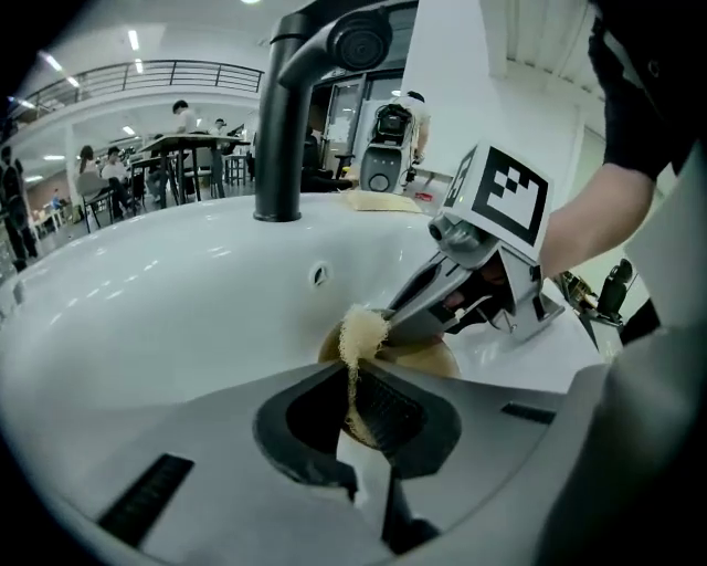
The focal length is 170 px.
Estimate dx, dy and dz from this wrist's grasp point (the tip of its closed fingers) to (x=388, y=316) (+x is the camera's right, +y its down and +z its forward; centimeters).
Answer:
(2.8, -1.8, 4.4)

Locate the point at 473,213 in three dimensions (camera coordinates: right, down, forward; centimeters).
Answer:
(7.3, -3.9, 8.3)

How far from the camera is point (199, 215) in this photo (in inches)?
4.48

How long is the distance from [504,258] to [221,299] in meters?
0.18

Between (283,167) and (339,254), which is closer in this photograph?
(283,167)

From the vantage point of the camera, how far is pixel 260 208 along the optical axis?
126 mm

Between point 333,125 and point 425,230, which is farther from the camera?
point 333,125

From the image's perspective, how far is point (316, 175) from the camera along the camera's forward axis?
150.6cm

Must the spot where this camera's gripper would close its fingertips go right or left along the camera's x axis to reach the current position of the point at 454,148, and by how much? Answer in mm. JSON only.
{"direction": "right", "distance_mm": 1331}

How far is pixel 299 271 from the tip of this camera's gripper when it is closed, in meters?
0.08

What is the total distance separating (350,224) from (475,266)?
13.0cm

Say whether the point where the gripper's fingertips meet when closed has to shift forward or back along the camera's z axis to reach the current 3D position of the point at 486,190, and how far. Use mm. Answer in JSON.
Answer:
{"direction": "back", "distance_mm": 32}

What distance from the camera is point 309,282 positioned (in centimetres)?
13.0

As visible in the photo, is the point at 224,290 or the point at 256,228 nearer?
the point at 224,290

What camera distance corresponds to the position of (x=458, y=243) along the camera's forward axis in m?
0.11

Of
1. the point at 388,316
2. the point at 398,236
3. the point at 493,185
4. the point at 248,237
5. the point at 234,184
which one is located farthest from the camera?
the point at 234,184

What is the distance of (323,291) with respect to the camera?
14.0 centimetres

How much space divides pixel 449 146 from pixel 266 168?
2.61 meters

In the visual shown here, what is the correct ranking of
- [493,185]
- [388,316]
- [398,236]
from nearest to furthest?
1. [493,185]
2. [388,316]
3. [398,236]

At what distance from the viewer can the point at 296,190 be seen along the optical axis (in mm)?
131

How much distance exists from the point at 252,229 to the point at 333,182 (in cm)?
158.1

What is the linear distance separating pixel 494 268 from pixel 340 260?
126 mm

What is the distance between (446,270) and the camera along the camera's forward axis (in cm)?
12.2

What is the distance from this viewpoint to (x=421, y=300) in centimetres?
12.5

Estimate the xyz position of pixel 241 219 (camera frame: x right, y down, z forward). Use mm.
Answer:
(-94, -52, 125)

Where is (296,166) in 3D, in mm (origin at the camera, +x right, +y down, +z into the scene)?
(-44, -93, 118)

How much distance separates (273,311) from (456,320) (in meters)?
0.14
